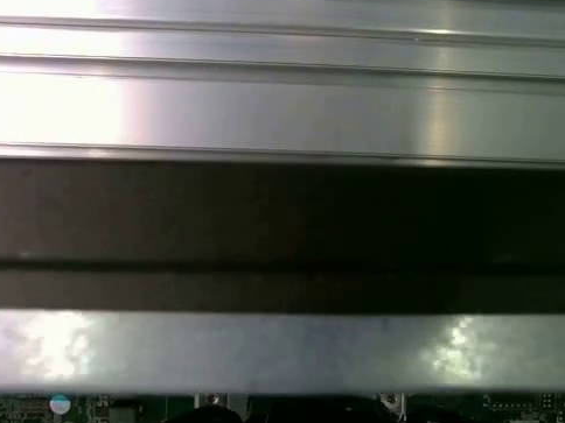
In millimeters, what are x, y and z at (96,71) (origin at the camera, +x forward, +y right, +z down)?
(198, -81, -61)

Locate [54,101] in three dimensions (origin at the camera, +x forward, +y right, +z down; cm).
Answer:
(19.7, -9.8, -4.7)

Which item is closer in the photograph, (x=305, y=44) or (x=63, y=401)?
(x=63, y=401)

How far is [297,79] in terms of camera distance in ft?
0.653

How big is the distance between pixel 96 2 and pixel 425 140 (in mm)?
154

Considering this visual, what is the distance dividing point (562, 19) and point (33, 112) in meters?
0.234

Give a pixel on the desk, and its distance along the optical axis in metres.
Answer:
(287,83), 0.199 metres

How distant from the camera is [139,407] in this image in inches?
7.30

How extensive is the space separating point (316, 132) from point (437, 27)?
7.1 centimetres

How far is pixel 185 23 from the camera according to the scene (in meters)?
0.196

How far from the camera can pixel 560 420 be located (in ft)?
0.635

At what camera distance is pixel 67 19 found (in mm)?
196

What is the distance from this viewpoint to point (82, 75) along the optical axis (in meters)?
0.197

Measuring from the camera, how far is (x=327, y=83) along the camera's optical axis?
0.199 meters

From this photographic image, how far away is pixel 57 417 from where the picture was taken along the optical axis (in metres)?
0.185

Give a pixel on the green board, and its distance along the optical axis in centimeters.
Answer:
[20, 421], 18.5 centimeters

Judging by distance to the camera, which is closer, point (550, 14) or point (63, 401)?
point (63, 401)
